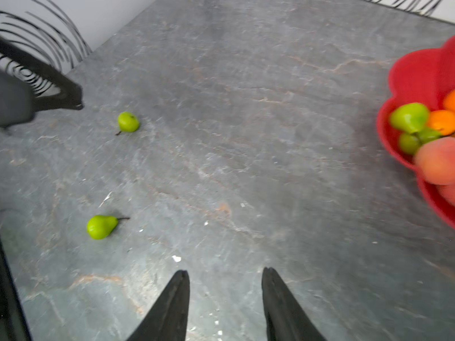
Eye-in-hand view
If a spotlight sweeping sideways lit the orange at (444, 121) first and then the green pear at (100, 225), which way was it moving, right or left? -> left
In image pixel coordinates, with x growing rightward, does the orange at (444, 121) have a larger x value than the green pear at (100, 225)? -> yes
